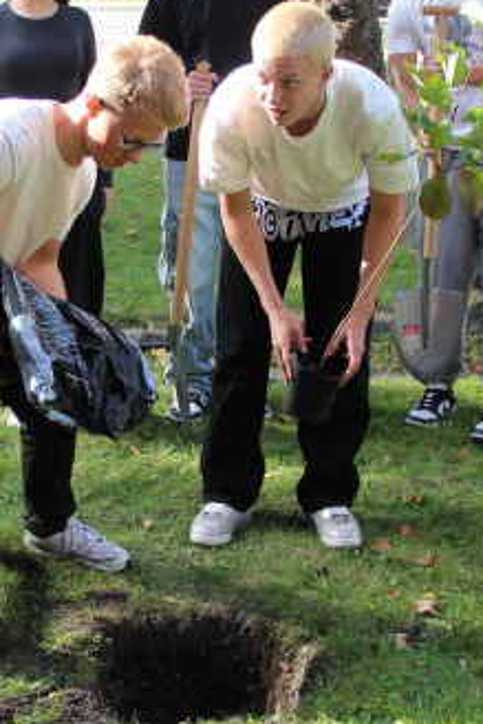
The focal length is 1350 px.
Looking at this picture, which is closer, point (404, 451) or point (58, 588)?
point (58, 588)

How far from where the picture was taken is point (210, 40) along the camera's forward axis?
5.34 meters

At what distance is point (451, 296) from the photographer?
5.50 meters

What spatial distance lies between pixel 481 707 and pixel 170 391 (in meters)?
2.62

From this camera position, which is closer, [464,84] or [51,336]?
[51,336]

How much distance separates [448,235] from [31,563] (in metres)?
2.31

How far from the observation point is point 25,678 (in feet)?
12.0

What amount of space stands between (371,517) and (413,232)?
5.16 meters

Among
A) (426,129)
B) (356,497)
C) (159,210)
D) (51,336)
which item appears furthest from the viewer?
(159,210)

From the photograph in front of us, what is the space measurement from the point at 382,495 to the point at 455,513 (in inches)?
10.9

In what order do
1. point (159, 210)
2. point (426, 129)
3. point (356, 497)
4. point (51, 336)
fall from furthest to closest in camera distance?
1. point (159, 210)
2. point (356, 497)
3. point (426, 129)
4. point (51, 336)

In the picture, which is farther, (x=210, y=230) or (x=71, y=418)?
(x=210, y=230)

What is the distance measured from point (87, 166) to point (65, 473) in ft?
3.58

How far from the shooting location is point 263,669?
3.97 metres

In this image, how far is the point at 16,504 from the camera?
4761mm

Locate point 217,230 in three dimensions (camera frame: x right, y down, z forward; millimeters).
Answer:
(-101, -545, 5597)

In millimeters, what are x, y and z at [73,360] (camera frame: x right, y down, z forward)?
(-422, -3, 3399)

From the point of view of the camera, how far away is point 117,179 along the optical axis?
12.1 m

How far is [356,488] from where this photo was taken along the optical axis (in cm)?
472

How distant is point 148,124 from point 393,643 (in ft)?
5.63

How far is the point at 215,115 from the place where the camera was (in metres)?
4.07

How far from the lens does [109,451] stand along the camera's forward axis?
213 inches

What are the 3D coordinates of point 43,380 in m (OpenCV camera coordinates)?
(-0.49, 0.05, 3.35)
